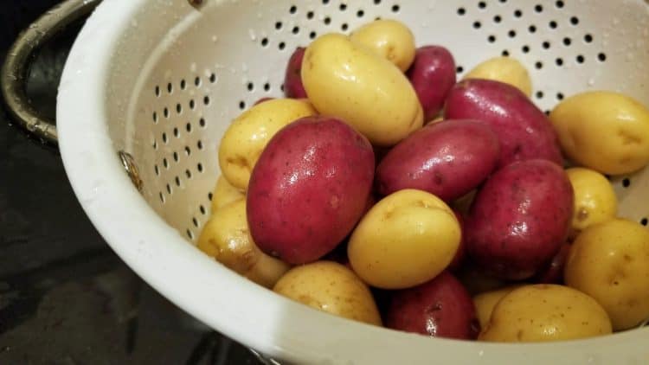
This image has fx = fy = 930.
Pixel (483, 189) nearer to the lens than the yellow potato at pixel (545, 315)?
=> Nope.
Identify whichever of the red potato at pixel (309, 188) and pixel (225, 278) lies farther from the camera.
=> the red potato at pixel (309, 188)
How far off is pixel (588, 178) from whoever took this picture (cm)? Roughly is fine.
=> Somewhere near 47 cm.
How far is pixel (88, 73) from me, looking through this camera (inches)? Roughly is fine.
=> Its depth is about 16 in.
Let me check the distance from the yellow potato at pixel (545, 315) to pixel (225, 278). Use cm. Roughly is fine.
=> My estimate is 13 cm.
